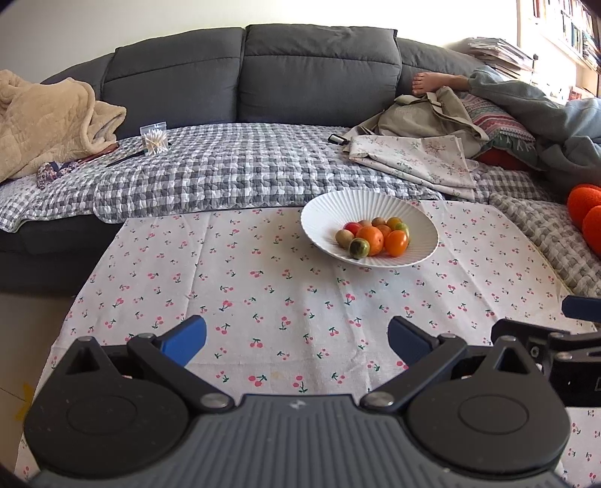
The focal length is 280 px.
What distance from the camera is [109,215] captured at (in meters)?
0.487

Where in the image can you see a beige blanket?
(45,120)

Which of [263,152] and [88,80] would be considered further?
[88,80]

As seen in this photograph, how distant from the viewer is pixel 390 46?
0.819m

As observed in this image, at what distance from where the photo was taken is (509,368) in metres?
0.069

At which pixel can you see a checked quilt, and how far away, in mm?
(233, 169), 525 mm

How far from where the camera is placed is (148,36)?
845 mm

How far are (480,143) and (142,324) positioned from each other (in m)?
0.870

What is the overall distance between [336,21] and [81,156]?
1140 mm

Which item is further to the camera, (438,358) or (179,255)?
(179,255)

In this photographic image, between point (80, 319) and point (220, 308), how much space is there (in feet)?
0.680

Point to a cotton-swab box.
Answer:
(154, 139)

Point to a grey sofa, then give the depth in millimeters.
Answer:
(319, 71), 834 millimeters

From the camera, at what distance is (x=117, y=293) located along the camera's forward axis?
0.334 m

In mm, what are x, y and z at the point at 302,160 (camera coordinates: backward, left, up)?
(-569, -13, 194)

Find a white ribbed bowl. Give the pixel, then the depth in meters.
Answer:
(323, 218), 0.445 meters

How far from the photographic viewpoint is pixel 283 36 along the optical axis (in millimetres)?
821

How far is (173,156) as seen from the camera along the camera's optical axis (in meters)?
0.584

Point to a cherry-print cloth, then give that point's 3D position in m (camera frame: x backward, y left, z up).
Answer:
(263, 300), at (-0.342, 0.040, -0.061)

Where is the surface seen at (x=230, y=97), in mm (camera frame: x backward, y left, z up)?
(-883, 238, 563)

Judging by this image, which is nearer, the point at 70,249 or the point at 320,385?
the point at 320,385

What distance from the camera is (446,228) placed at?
47.6cm

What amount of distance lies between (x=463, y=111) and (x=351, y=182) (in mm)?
495
